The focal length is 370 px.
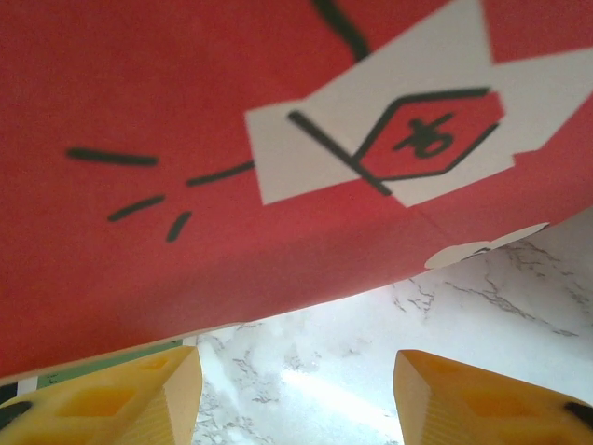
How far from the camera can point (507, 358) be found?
0.14m

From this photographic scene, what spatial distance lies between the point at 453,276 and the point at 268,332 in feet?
0.32

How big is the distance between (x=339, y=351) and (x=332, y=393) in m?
0.02

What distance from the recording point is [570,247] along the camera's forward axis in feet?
0.44

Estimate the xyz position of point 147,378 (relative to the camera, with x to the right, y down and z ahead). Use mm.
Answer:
(-30, 31, 73)

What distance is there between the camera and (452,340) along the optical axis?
152 mm

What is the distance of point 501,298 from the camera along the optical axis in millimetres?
145

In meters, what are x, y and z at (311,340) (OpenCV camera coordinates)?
(0.008, 0.060, 0.184)

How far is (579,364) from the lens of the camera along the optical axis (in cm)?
13.1

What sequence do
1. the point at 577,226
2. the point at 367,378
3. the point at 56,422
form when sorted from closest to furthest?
1. the point at 56,422
2. the point at 577,226
3. the point at 367,378

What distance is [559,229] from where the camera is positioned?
0.14 m

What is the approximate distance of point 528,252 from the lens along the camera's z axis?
0.14 meters

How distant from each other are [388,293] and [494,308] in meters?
0.04

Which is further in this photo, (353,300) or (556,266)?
(353,300)

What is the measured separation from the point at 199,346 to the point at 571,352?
184mm

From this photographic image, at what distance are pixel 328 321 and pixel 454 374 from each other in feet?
0.36

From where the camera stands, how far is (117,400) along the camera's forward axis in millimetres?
70

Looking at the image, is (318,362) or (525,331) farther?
(318,362)

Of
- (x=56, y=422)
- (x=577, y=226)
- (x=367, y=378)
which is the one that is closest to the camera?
(x=56, y=422)

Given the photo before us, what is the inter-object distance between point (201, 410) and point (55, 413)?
0.18 meters

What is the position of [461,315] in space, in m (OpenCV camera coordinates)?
(0.068, 0.039, 0.151)

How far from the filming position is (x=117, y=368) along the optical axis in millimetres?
76

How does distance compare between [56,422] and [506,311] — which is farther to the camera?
[506,311]
